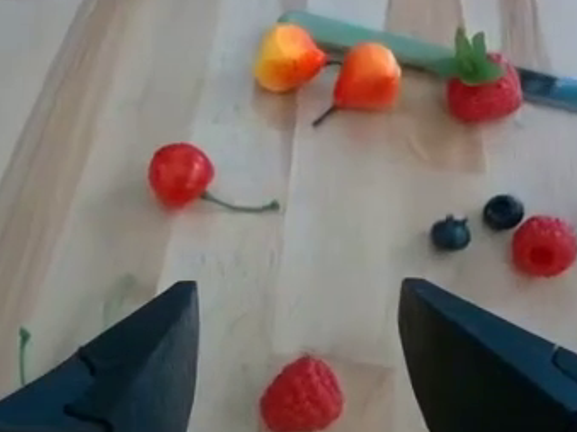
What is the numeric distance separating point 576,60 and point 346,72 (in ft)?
0.43

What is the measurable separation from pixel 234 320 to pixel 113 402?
5.72 inches

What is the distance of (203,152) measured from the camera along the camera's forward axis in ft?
0.81

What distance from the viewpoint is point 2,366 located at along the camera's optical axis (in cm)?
18.9

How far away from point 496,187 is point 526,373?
0.621 feet

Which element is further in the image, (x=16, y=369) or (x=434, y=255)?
(x=434, y=255)

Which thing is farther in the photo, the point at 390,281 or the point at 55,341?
the point at 390,281

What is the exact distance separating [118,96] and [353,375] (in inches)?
6.59

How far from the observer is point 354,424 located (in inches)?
7.43

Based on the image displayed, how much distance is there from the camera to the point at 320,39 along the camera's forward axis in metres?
0.28

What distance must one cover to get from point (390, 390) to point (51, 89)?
0.20 meters

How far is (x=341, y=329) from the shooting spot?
20.7 centimetres

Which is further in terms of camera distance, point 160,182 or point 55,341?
point 160,182

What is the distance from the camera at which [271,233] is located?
0.23 meters

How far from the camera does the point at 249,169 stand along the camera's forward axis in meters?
0.24

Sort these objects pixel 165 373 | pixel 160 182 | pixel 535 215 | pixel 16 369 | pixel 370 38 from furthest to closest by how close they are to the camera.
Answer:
pixel 370 38
pixel 535 215
pixel 160 182
pixel 16 369
pixel 165 373

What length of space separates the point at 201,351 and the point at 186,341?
114 millimetres

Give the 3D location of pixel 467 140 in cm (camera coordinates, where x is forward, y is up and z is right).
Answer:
(26.2, 3.5, 8.2)

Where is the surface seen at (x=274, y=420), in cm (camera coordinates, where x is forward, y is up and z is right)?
(17.7, -6.6, -0.5)

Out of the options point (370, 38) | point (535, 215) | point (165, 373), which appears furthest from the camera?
point (370, 38)

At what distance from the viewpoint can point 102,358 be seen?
7.3 cm

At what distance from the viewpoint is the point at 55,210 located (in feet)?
0.74

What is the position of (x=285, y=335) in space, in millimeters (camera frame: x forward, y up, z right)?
(204, -44, -2)
